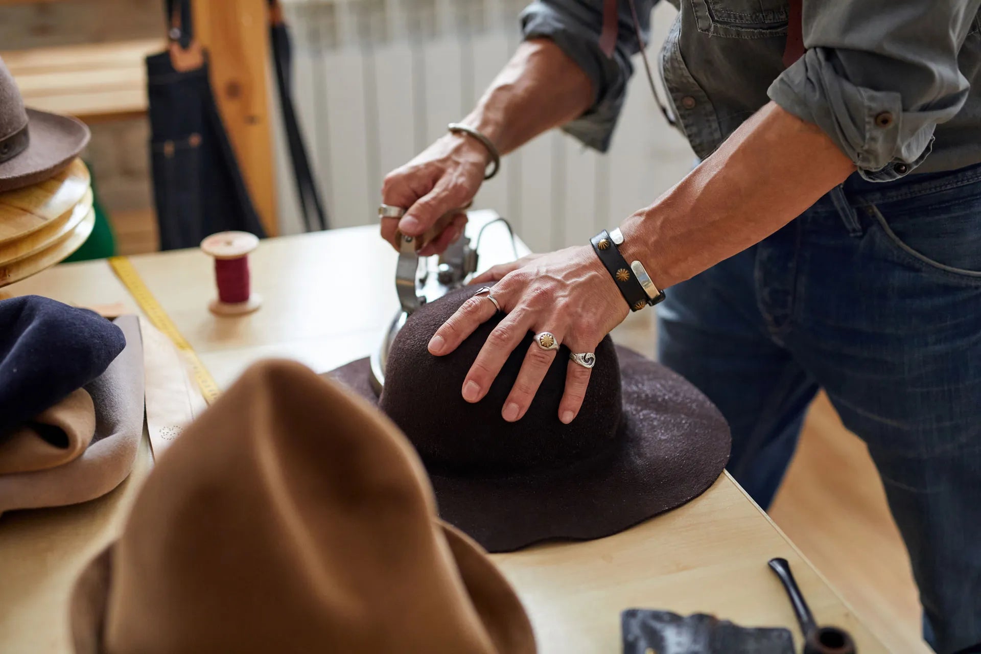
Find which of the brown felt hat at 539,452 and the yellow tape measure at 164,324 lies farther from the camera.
The yellow tape measure
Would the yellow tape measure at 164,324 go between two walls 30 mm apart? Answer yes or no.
Yes
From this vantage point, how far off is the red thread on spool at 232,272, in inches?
Approx. 69.2 in
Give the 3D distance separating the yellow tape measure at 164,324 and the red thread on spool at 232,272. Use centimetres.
Approx. 10.5 cm
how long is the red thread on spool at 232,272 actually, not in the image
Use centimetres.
Approx. 10.4 cm
